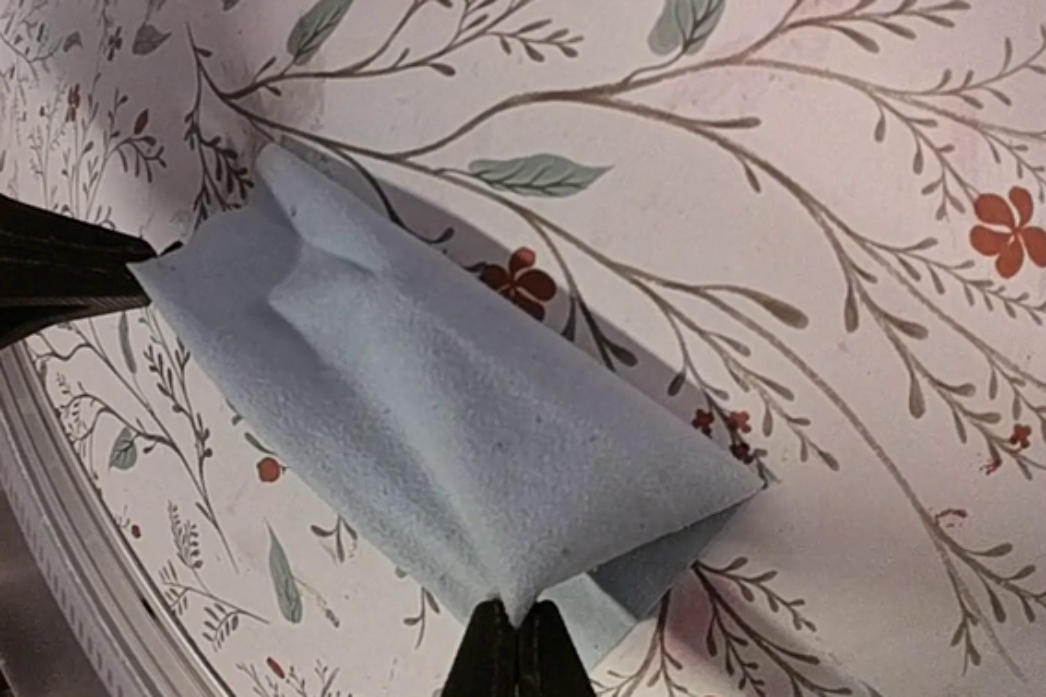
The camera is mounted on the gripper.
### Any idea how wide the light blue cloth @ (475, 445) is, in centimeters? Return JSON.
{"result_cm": 4.8}

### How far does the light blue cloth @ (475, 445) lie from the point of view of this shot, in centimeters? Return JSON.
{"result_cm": 9.5}

